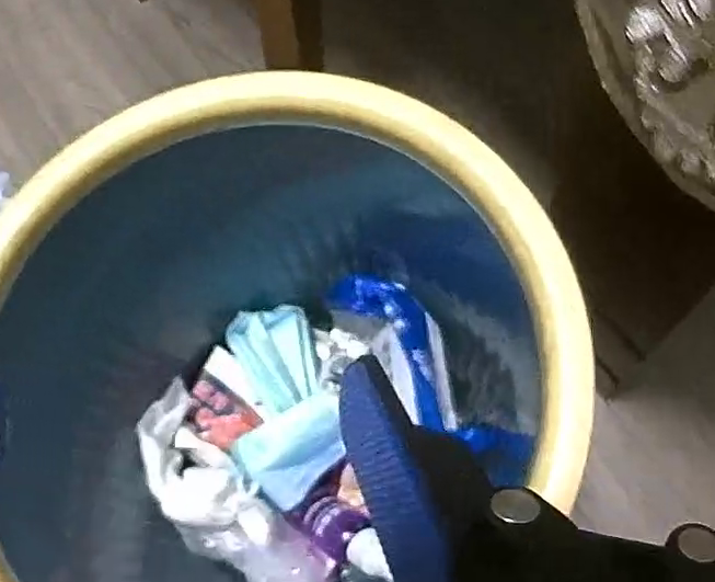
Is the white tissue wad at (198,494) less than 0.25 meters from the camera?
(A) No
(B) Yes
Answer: A
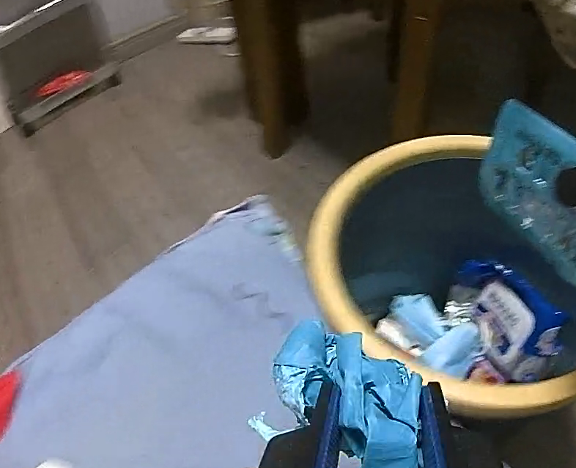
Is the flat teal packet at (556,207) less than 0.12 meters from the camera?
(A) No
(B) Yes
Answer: A
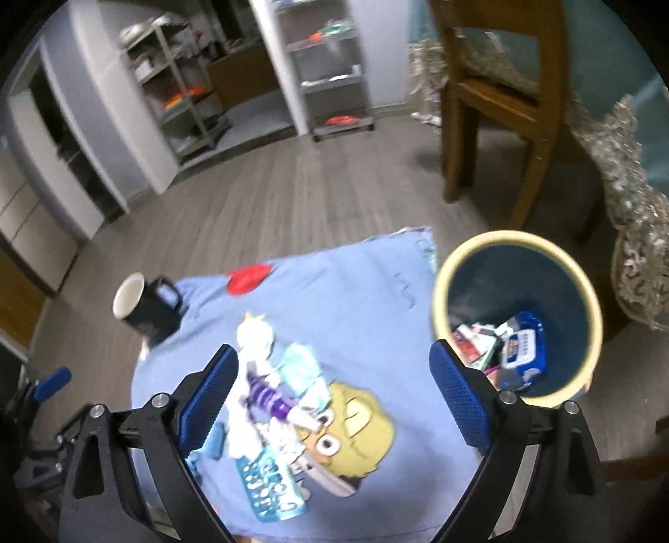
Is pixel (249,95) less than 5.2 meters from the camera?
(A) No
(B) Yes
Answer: B
